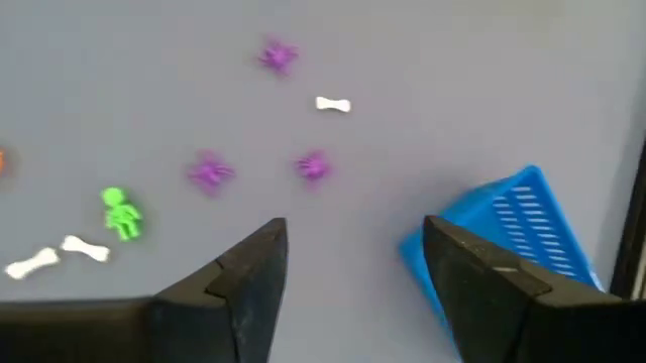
Vertical direction from the gripper's centerline to the white bone at 331,104 in wrist view: up
the blue bin at 510,227 L/R of the fingertips: right
fingertip plane to the white bone at 331,104: 0.155 m
end effector lateral offset to the white bone at 331,104: left by 0.004 m
